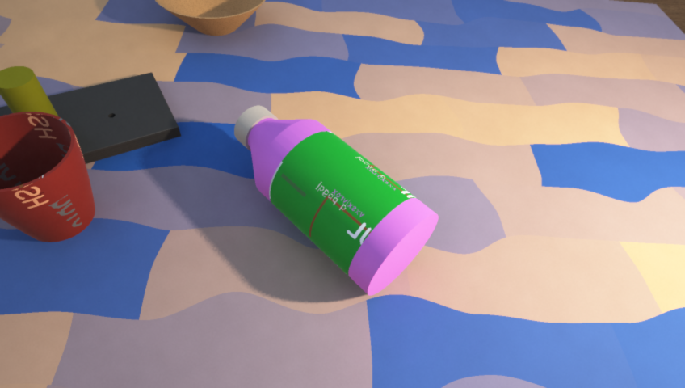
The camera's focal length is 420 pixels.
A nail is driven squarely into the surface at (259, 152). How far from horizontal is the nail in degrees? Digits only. 30
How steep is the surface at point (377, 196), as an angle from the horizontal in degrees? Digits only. 2
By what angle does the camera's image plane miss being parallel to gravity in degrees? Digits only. 51
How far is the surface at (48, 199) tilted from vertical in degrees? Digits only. 7
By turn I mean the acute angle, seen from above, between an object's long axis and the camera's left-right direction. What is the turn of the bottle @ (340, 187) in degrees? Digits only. 45
